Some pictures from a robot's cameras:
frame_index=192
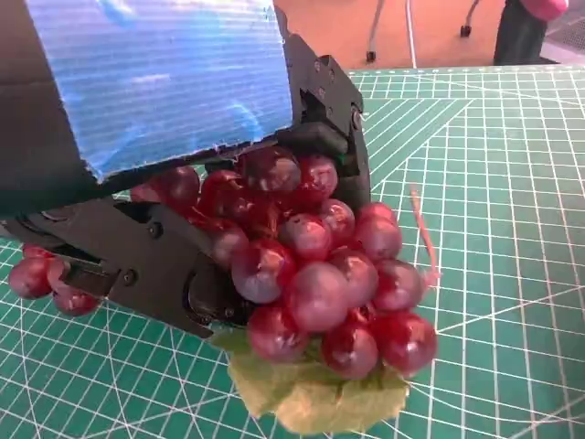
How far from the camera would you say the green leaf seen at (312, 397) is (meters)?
0.103
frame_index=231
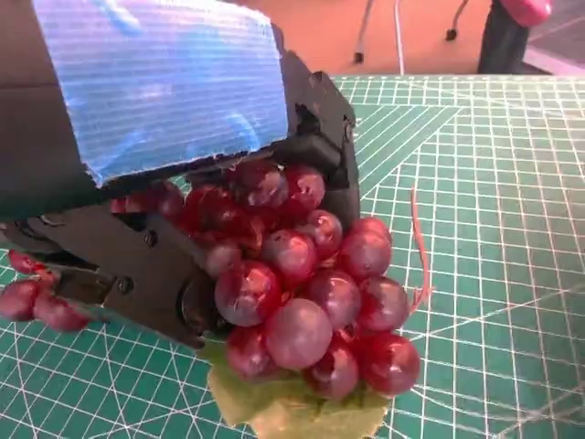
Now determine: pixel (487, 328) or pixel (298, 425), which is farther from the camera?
pixel (487, 328)
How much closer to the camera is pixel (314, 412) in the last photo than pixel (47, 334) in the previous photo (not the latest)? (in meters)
0.049
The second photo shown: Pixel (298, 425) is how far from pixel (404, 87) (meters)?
0.223
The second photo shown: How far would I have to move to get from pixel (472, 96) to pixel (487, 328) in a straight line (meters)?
0.162
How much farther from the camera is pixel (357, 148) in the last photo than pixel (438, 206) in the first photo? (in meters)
0.046
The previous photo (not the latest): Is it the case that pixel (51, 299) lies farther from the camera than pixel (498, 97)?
no
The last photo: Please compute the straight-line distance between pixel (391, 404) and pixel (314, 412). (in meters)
0.029
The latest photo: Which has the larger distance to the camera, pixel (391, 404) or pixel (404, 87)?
pixel (404, 87)
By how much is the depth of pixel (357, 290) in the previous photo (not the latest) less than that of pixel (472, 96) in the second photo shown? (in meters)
0.128
